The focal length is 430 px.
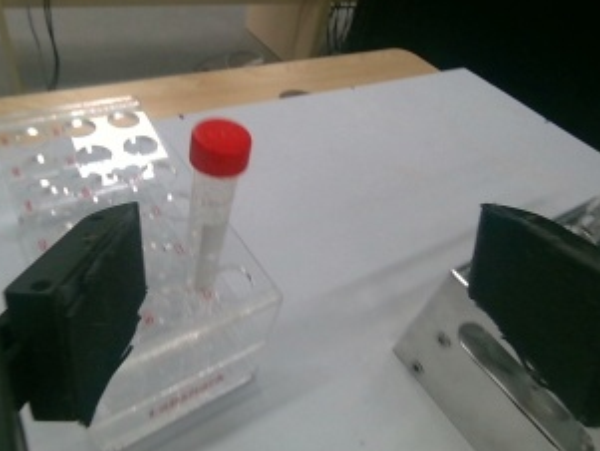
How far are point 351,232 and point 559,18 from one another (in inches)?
35.19

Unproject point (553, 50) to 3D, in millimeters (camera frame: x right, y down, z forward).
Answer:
(527, -366, 945)

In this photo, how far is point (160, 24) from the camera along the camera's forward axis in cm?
209.1

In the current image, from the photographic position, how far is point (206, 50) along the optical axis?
1979mm

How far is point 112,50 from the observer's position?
1803mm

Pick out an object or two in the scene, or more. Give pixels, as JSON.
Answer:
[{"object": "clear rack", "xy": [170, 312]}]

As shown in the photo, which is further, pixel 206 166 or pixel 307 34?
pixel 307 34

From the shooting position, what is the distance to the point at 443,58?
3.958 feet

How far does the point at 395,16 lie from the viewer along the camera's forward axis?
1335 mm

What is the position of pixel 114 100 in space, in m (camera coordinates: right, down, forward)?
(-0.107, -0.072, 0.240)

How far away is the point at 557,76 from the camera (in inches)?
37.35

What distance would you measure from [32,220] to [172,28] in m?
2.21

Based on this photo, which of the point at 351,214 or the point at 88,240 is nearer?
the point at 88,240

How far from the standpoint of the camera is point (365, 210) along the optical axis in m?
0.33

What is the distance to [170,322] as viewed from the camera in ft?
0.50

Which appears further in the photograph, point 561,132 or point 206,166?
point 561,132

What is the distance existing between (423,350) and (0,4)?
1.49 metres

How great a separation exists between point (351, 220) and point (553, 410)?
0.17 m
